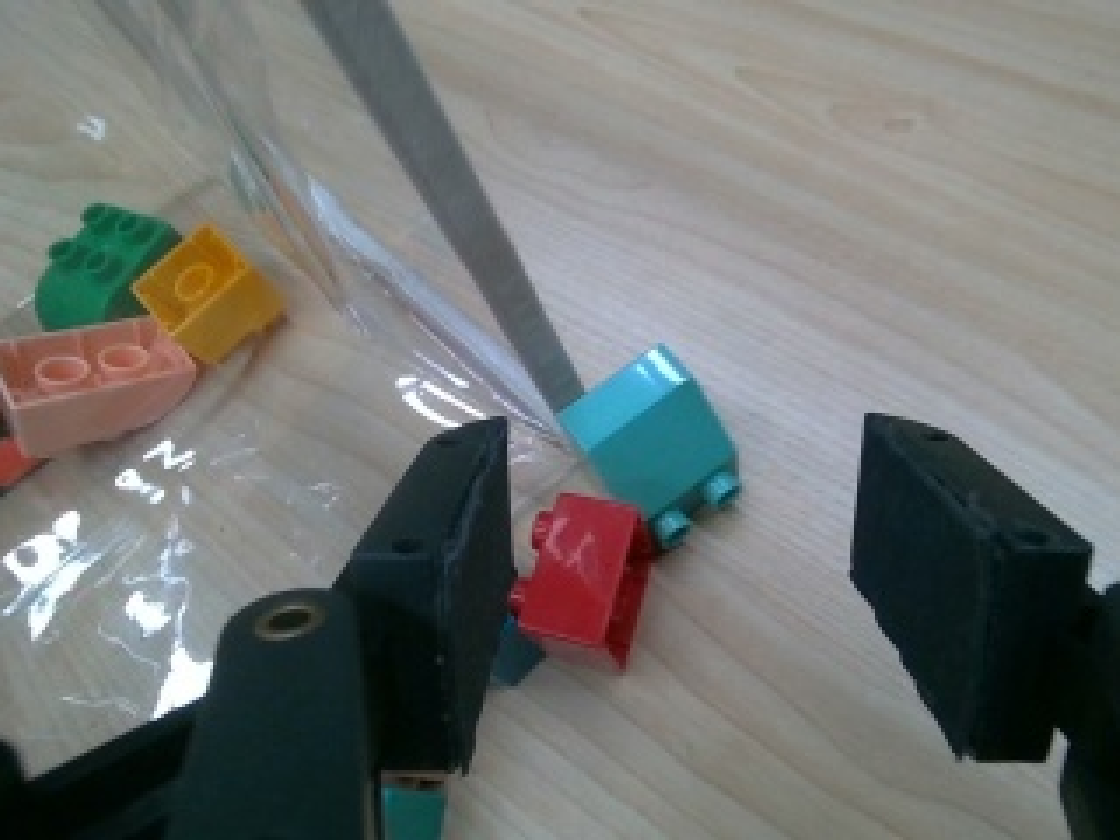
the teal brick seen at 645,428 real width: 1.2 inches
